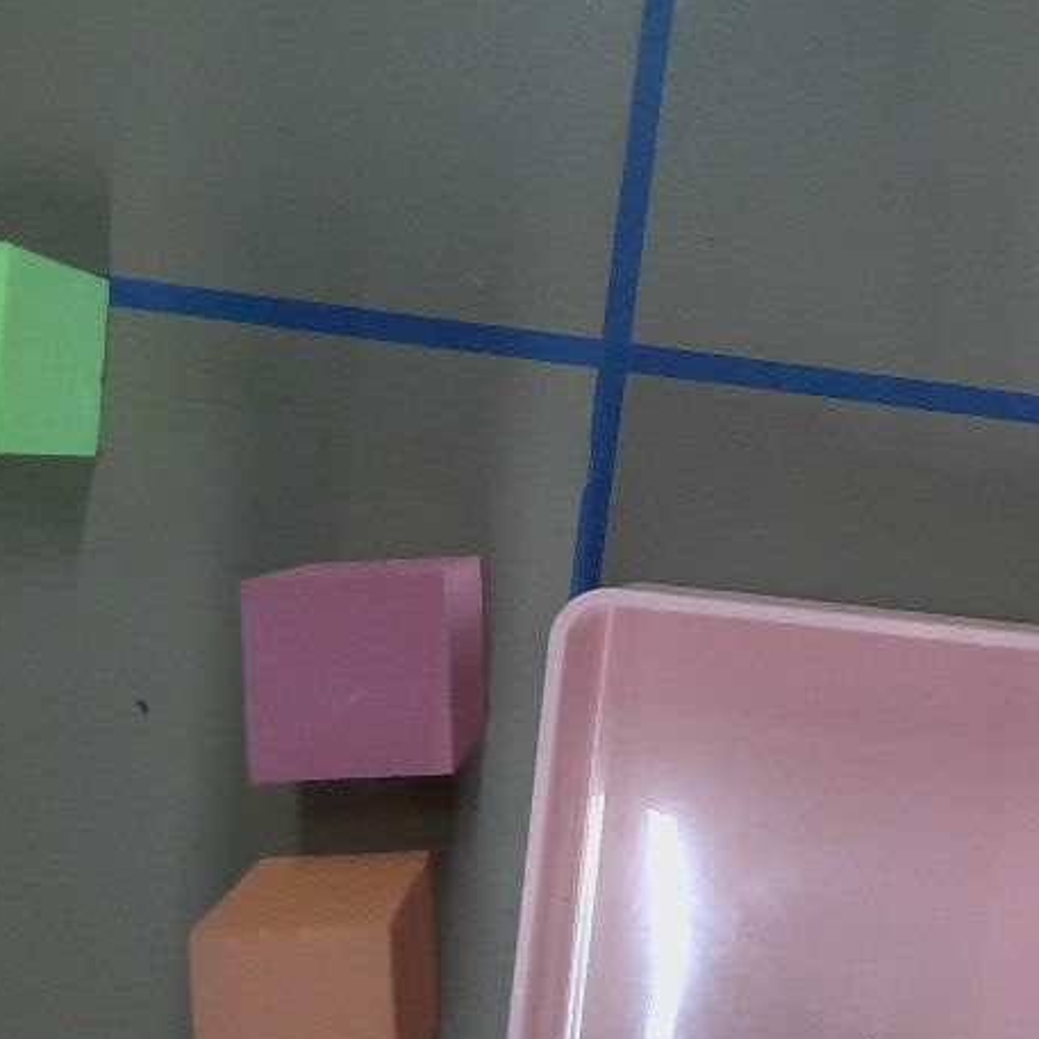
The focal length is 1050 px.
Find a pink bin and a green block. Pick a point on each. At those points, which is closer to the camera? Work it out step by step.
Pink bin: pixel (830, 828), depth ≈ 37.6 cm
Green block: pixel (28, 317), depth ≈ 31.8 cm
Depths: 31.8 < 37.6
Answer: green block
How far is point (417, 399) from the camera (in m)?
0.368
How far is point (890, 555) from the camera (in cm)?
37.5
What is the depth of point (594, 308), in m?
0.368
